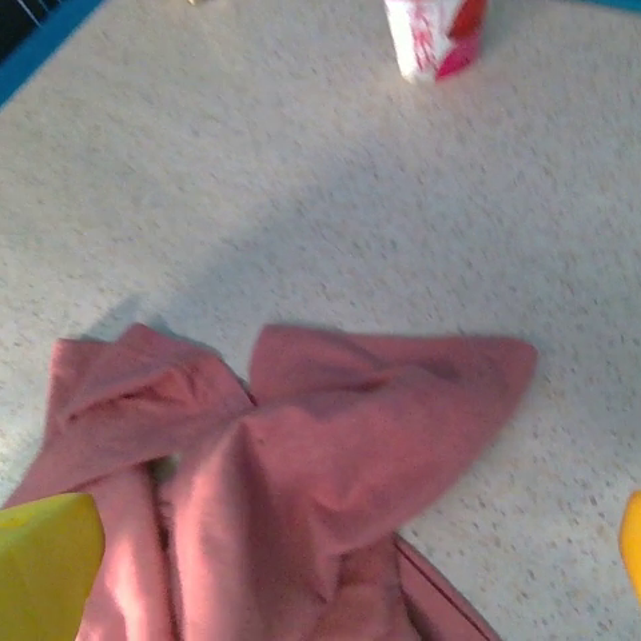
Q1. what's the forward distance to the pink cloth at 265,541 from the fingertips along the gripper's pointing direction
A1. 0.107 meters

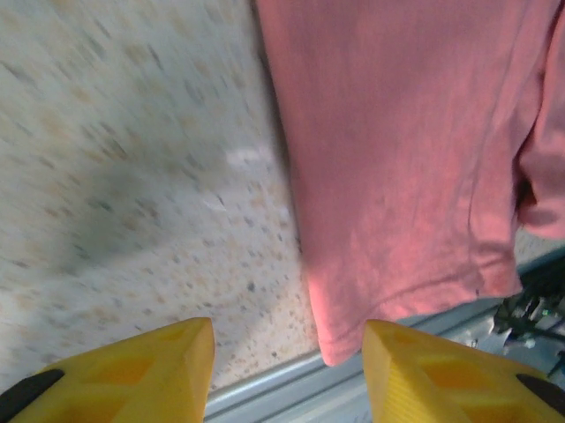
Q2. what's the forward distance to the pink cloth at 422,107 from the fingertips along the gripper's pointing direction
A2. 0.072 meters

